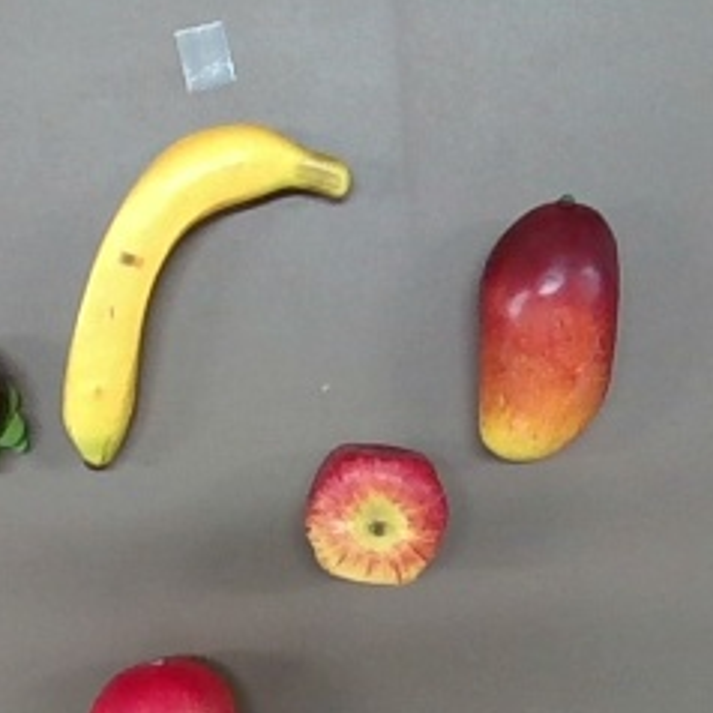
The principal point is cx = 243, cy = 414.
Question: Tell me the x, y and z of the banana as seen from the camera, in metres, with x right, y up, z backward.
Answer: (-0.002, 0.116, -0.537)

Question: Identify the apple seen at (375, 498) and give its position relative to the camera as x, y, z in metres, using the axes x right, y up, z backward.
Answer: (0.060, -0.038, -0.526)

